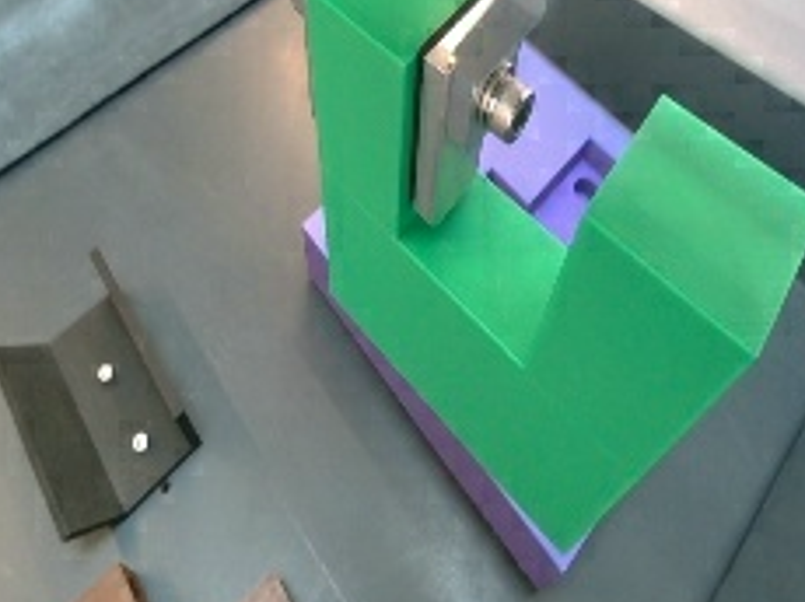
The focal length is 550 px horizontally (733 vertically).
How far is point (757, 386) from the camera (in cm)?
39.3
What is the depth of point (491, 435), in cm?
15.7
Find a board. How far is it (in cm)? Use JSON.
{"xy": [572, 155], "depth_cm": 41.2}
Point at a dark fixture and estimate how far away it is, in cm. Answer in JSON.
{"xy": [99, 418], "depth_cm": 37.7}
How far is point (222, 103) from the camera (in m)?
0.51
